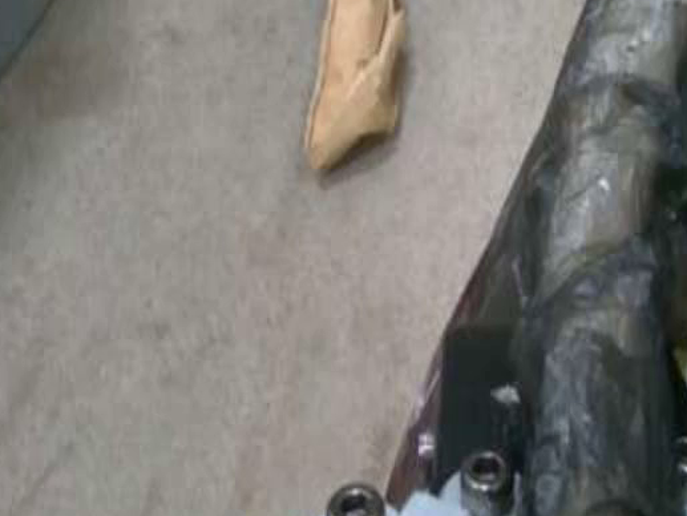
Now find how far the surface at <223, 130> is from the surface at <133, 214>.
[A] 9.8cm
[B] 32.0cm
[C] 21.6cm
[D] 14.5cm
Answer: [A] 9.8cm
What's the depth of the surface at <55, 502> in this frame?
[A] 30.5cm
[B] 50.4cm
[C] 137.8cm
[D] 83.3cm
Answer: [B] 50.4cm
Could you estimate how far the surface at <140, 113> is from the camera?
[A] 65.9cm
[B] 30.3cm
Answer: [A] 65.9cm
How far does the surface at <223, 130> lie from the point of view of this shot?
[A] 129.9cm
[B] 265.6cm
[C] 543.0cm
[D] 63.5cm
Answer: [D] 63.5cm
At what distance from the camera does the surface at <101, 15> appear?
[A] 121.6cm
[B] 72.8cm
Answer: [B] 72.8cm
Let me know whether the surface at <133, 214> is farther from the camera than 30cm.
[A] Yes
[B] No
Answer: [A] Yes
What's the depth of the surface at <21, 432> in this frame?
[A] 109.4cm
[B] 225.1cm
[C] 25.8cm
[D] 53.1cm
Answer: [D] 53.1cm
